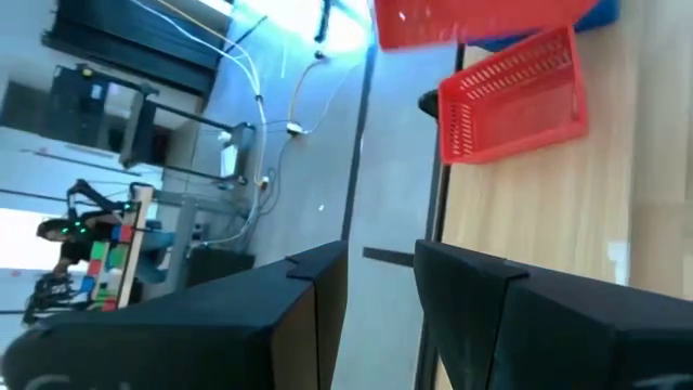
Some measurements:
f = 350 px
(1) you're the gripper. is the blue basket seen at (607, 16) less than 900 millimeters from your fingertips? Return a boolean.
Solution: True
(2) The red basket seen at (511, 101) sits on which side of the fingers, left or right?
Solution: Right, judging by the image.
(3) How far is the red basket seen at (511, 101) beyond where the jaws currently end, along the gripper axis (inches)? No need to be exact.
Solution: The red basket seen at (511, 101) is 15 inches ahead.
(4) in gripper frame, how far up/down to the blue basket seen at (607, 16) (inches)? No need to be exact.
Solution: The gripper's vertical error to the blue basket seen at (607, 16), expressed in its own frame, is 4 inches up.
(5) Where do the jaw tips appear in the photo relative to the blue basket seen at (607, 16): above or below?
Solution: The jaw tips appear below the blue basket seen at (607, 16) in the photo.
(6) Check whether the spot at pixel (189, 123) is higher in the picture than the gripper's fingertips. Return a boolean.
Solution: True.
